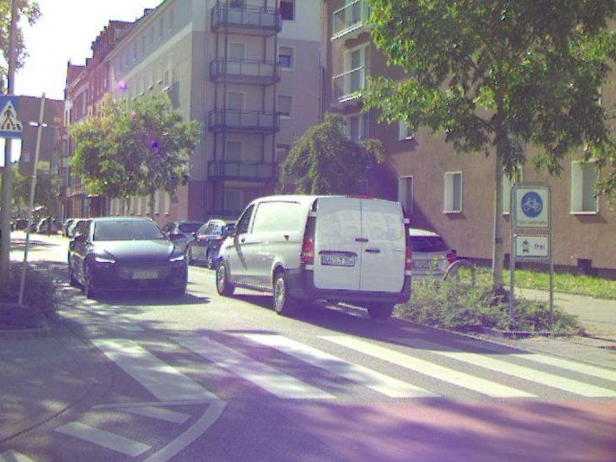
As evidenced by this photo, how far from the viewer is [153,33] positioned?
58.7 m

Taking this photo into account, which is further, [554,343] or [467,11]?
[467,11]

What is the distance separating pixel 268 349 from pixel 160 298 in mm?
5732

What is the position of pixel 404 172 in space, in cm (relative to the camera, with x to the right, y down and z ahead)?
(360, -218, 3493)

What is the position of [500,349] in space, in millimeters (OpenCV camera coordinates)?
(2330, 1407, 11402)

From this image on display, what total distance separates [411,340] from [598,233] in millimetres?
14468

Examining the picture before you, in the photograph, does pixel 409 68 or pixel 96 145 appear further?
pixel 96 145

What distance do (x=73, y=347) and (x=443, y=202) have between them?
2339cm

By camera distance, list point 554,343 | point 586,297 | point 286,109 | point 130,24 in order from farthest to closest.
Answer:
point 130,24, point 286,109, point 586,297, point 554,343

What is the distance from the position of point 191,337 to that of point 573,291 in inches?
442

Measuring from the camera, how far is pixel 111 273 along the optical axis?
53.3 feet

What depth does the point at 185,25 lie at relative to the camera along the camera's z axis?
50866 millimetres

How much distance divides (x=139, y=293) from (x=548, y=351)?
7734 millimetres

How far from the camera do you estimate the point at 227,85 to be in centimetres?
5141

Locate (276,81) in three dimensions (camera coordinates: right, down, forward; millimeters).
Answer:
(-1968, -8594, 52631)

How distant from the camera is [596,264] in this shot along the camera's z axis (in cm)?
2488

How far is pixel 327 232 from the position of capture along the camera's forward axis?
13.0 metres

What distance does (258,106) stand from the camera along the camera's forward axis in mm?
52286

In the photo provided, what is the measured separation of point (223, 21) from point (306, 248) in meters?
38.4

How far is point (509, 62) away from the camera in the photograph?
15606 mm

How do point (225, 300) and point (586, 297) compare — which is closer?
point (225, 300)

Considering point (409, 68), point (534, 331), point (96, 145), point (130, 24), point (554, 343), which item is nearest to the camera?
point (554, 343)

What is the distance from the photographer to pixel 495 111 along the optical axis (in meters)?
14.6
